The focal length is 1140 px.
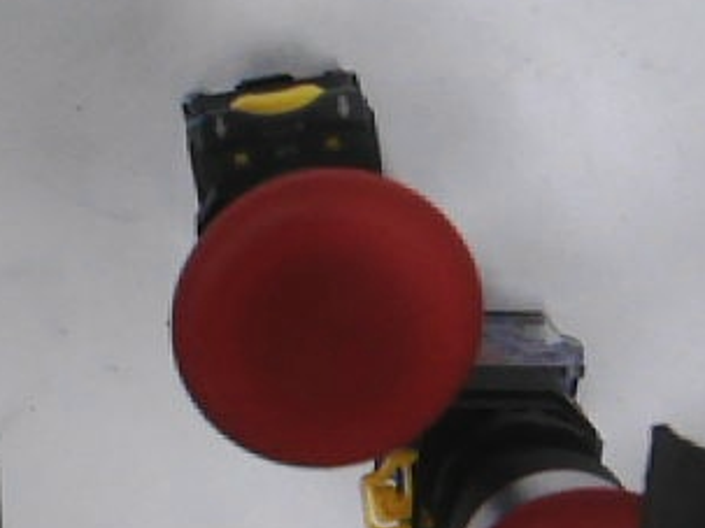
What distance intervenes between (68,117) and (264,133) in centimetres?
5.0

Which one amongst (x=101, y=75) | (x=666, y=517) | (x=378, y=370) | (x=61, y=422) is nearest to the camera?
(x=666, y=517)

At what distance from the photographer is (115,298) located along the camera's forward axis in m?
0.21

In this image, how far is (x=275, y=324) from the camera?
0.448 ft

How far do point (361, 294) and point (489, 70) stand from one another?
83 millimetres

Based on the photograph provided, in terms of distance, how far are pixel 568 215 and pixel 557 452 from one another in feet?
0.20

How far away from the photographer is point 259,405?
5.50 inches

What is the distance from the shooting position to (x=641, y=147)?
8.52 inches

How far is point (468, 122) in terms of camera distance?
20.9 cm

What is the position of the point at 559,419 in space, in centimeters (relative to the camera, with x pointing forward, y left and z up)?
(18.9, -3.4, -2.6)

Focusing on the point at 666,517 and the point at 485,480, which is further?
the point at 485,480

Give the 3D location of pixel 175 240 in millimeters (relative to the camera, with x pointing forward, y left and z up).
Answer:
(208, 32, 4)

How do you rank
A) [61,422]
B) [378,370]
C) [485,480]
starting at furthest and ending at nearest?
1. [61,422]
2. [485,480]
3. [378,370]

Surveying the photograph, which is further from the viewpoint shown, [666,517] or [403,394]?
[403,394]

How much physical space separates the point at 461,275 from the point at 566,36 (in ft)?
0.28

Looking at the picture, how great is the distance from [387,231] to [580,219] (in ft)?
0.31

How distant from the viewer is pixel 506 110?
0.21 m

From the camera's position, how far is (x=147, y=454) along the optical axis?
8.73 inches

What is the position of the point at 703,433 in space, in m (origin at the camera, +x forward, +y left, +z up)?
(0.240, -0.073, -0.035)

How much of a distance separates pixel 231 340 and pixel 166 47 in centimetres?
7.8

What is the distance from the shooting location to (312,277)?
0.445 feet

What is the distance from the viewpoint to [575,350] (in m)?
0.21

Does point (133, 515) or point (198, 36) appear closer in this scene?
point (198, 36)
